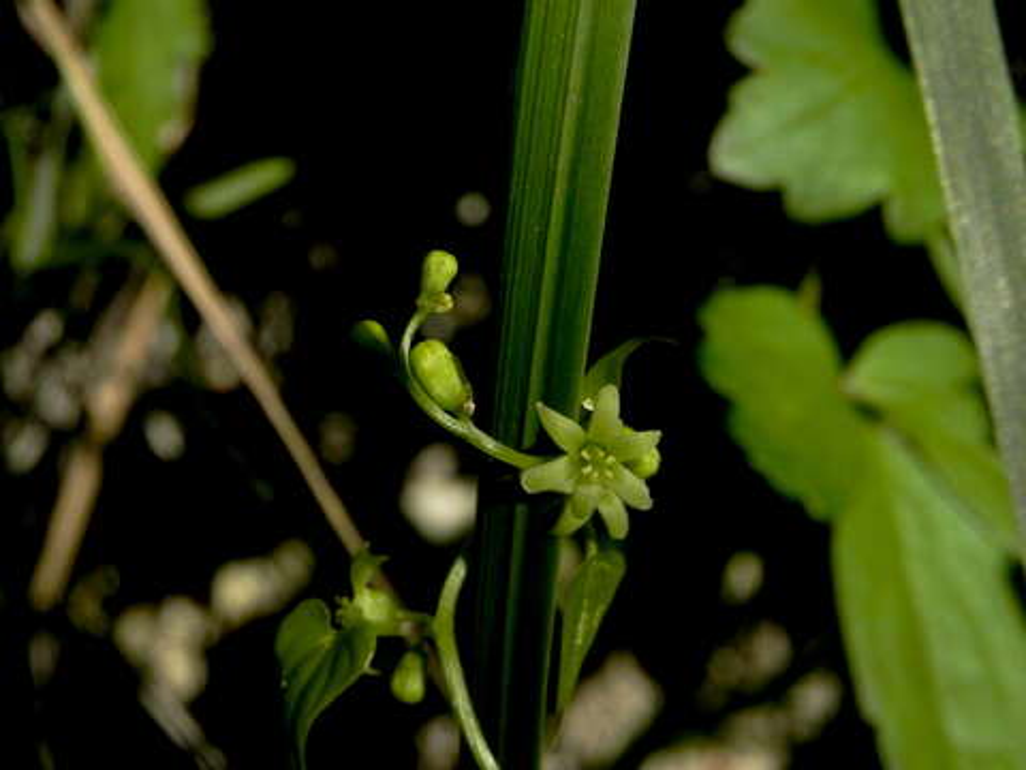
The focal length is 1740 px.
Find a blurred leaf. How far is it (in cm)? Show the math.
Pixel: (785, 394)
Endpoints: (732, 289), (841, 507)
Apparent size = sqrt((841 - 732)^2 + (507 - 289)^2) = 244 px
Physical size ≈ 1.7 cm
Distance from the camera = focal length * physical size / apparent size = 1740 * 1.7 / 244 = 12.1 cm
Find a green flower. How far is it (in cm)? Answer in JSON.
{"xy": [595, 465], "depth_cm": 8.3}
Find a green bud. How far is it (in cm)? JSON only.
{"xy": [441, 377], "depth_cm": 8.3}
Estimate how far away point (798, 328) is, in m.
0.127
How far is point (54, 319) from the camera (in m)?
0.148
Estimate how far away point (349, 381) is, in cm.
14.5
